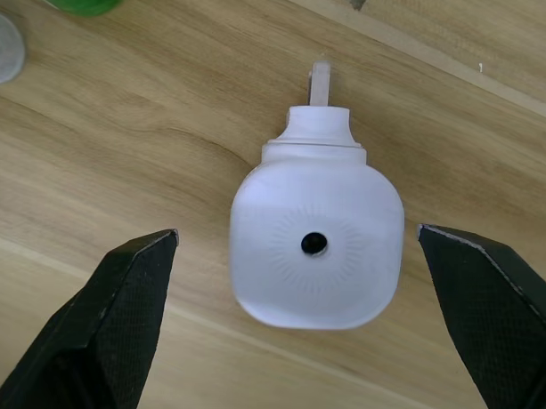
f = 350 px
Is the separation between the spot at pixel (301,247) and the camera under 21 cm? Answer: Yes.
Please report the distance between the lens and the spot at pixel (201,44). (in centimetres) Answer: The estimated depth of the spot at pixel (201,44) from the camera is 12.9 cm.
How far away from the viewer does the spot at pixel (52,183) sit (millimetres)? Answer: The camera is separated from the spot at pixel (52,183) by 138 mm.
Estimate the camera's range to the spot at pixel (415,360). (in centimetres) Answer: From the lens, the spot at pixel (415,360) is about 16.1 cm away.
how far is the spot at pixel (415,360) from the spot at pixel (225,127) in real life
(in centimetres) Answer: The spot at pixel (415,360) lies at a distance from the spot at pixel (225,127) of about 13.4 cm.
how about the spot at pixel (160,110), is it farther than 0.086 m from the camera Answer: Yes.
